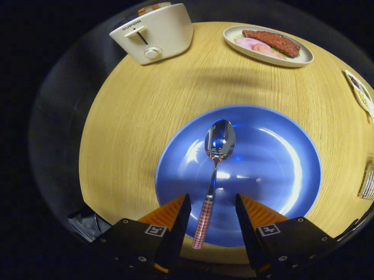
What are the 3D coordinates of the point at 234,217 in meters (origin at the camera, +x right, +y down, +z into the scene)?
(0.059, 0.124, 0.138)

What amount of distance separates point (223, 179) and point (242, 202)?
4.6 centimetres

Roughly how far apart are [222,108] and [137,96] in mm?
178

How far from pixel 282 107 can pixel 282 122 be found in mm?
50

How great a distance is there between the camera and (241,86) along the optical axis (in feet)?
0.56

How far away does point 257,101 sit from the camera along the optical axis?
160 mm

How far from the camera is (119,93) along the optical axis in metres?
0.25

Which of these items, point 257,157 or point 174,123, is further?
point 174,123

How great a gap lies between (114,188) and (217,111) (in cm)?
25.4

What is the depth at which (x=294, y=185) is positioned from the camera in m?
0.11

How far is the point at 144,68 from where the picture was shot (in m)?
0.24

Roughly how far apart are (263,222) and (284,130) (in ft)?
0.41

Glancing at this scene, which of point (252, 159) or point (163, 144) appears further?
point (163, 144)

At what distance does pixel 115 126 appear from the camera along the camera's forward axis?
0.23 m

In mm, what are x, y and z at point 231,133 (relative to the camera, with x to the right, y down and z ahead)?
(52, -9, 145)

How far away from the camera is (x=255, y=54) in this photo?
0.15 m

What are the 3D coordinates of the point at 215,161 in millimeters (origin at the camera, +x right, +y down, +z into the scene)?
(34, 30, 151)

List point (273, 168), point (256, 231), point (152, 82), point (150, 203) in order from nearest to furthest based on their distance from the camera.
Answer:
point (256, 231) < point (273, 168) < point (150, 203) < point (152, 82)

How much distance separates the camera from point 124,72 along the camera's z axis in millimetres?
265

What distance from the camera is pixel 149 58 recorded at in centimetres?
19.9

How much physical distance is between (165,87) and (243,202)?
23.2cm

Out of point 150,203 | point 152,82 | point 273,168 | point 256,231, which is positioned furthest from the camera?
point 152,82

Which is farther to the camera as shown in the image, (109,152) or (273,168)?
(109,152)
